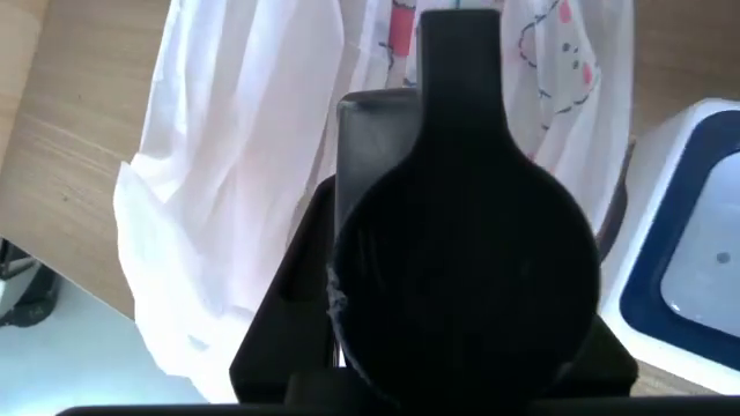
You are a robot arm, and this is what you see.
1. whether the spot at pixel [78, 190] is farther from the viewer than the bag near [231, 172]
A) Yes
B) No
A) Yes
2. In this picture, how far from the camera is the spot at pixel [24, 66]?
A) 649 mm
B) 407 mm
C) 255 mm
B) 407 mm
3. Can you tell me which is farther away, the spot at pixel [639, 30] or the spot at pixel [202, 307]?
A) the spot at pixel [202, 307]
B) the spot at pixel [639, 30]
B) the spot at pixel [639, 30]
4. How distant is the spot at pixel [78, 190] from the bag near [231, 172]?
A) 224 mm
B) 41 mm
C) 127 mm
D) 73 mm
A) 224 mm
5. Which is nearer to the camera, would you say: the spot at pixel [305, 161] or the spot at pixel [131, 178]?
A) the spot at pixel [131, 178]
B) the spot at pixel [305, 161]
A) the spot at pixel [131, 178]
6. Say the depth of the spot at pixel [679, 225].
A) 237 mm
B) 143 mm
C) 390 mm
B) 143 mm
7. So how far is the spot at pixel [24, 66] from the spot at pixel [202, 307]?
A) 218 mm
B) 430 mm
B) 430 mm
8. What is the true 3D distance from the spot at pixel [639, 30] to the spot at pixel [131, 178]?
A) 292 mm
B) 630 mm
A) 292 mm
